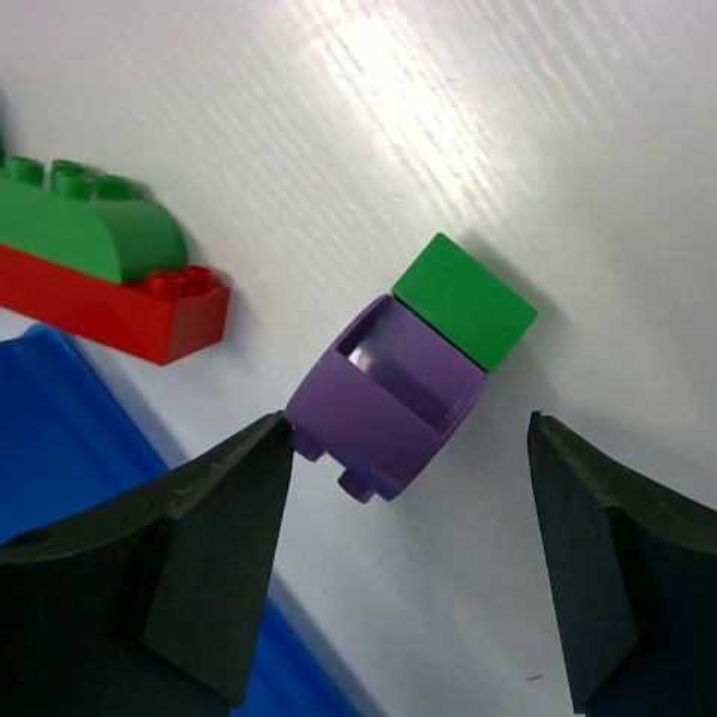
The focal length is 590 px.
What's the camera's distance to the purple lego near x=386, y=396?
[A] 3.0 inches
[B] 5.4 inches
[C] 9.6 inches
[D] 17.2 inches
[B]
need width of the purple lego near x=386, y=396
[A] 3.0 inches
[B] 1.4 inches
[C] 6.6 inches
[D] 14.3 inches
[B]
